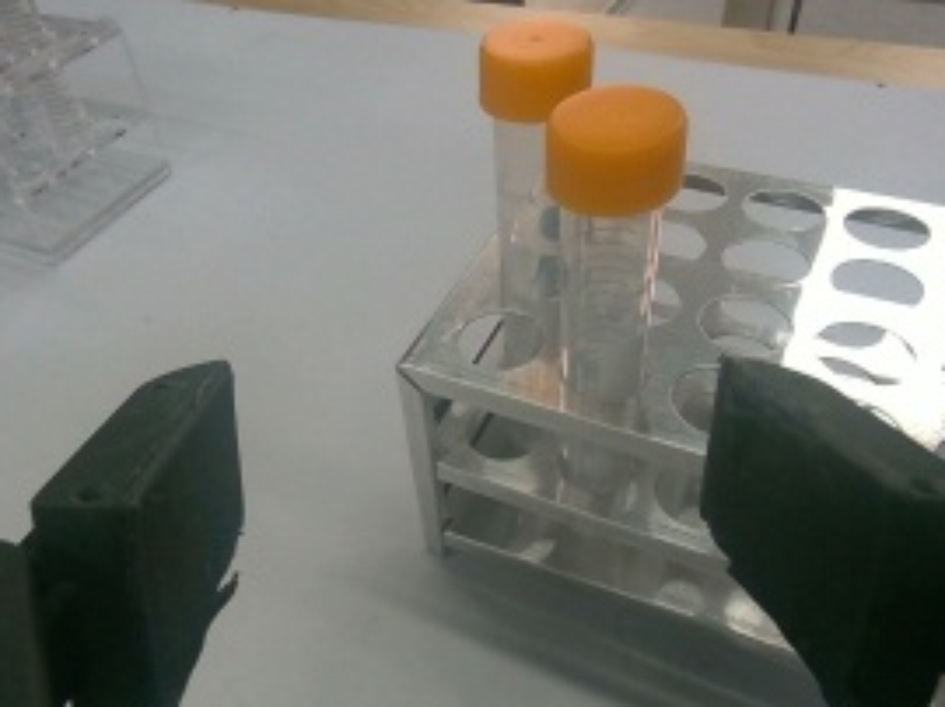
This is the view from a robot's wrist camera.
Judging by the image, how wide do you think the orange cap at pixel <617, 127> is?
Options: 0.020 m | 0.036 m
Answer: 0.020 m
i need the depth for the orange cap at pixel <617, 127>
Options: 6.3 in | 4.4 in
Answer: 4.4 in
